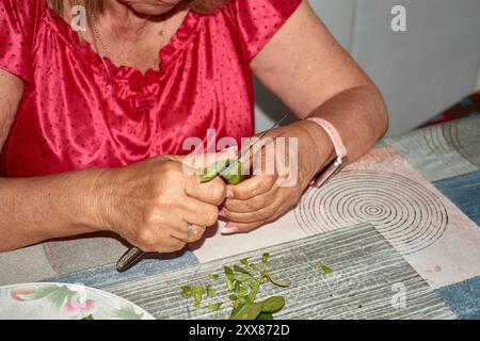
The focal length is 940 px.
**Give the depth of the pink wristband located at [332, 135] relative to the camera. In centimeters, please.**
105.7

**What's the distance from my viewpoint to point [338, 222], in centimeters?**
97.6

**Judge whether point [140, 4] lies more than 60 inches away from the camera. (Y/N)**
N.

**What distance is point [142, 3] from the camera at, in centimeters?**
97.7

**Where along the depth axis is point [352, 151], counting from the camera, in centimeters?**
107.0

